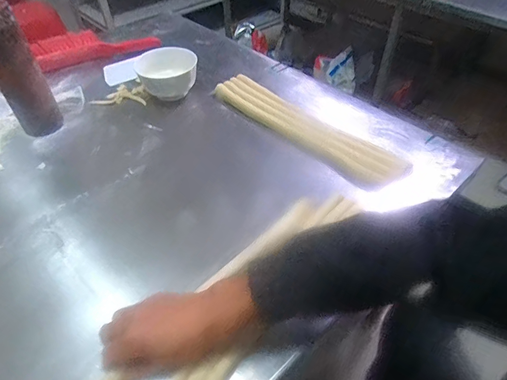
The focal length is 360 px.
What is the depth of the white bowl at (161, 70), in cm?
81.6
